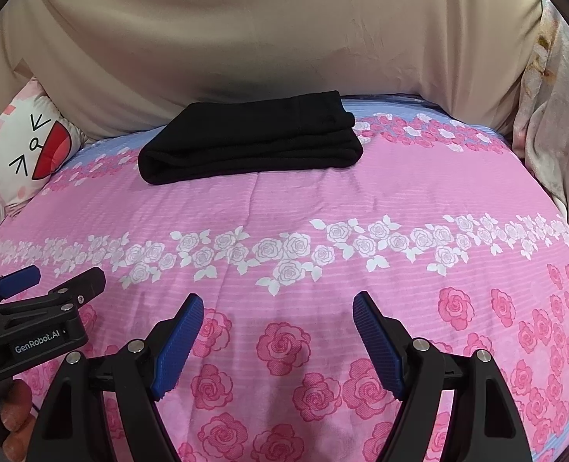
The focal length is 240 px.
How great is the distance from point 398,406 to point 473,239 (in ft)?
0.597

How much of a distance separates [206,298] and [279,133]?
0.210 meters

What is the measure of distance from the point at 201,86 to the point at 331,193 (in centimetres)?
37.1

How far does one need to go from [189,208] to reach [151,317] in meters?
0.138

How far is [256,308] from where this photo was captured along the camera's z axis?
17.2cm

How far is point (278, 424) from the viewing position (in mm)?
111

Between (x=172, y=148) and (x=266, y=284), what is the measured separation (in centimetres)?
22.6

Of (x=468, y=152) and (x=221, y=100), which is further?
(x=221, y=100)

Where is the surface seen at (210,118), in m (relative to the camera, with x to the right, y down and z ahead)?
(-0.116, -0.180, 0.340)

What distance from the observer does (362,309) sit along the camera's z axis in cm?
10.4

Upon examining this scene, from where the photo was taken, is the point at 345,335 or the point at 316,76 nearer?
the point at 345,335

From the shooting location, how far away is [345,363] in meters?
0.137

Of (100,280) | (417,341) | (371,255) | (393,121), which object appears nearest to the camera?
(417,341)

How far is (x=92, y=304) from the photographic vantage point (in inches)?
6.88

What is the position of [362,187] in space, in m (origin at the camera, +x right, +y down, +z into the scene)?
(0.090, -0.050, 0.264)

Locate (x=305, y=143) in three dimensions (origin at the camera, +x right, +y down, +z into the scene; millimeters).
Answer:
(26, -108, 285)

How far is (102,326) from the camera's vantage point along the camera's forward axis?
6.24 inches

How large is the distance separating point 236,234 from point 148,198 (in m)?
0.164

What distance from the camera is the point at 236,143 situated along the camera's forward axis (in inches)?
11.27

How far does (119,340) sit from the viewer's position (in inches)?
5.97

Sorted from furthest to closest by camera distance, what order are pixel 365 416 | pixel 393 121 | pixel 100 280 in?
1. pixel 393 121
2. pixel 100 280
3. pixel 365 416

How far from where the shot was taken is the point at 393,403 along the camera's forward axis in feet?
0.363

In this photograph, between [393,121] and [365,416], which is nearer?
[365,416]
